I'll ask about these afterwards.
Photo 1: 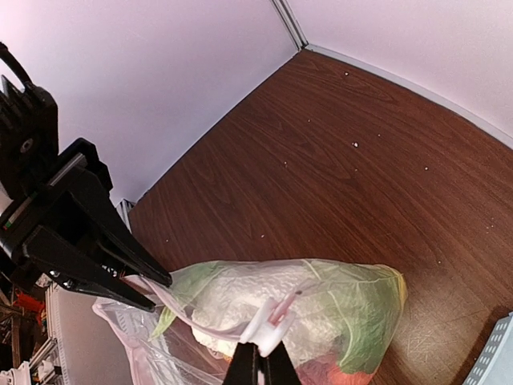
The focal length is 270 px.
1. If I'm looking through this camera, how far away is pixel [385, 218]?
about 38.6 centimetres
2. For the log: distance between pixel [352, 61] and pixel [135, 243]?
about 63.7 centimetres
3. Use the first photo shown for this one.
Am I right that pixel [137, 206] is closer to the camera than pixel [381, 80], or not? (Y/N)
N
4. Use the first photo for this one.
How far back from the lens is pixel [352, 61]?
about 58.7 centimetres
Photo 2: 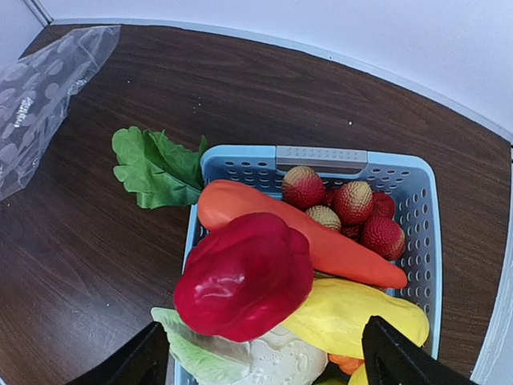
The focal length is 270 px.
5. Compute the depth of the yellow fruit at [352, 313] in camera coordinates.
about 15.6 centimetres
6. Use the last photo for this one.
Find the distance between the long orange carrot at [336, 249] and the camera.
about 18.6 centimetres
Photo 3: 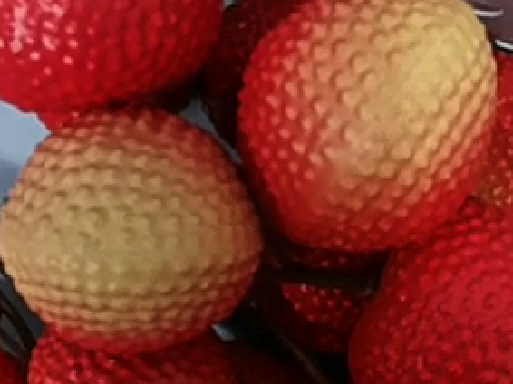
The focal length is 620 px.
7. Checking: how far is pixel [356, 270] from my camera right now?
about 10.0 centimetres
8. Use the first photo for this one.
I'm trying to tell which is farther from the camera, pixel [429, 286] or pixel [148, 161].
pixel [148, 161]
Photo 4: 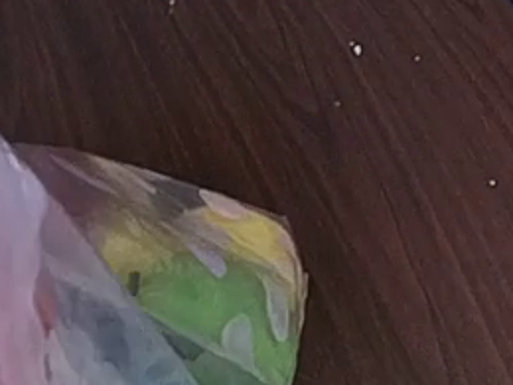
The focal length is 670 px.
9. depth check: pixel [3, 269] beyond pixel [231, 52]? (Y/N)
N
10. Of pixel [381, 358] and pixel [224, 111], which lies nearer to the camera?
pixel [381, 358]
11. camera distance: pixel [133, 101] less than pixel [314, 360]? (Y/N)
N
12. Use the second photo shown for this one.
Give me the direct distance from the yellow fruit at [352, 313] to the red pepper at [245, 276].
about 7.9 centimetres
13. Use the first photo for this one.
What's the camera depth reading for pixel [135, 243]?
about 13.8 centimetres
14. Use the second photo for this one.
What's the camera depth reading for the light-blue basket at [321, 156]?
about 22.1 centimetres
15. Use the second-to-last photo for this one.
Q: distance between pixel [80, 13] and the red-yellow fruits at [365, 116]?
about 3.6 centimetres
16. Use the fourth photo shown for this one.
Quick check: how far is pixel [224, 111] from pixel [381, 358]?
about 18.9 centimetres
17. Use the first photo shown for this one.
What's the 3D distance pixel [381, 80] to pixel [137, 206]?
about 69.6 centimetres
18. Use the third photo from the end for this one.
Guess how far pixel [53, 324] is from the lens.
about 26.5 centimetres
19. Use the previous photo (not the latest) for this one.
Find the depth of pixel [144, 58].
about 7.6 centimetres
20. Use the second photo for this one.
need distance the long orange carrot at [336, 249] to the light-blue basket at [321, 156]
about 7.8 centimetres
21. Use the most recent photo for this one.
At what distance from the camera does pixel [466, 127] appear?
about 47.3 centimetres
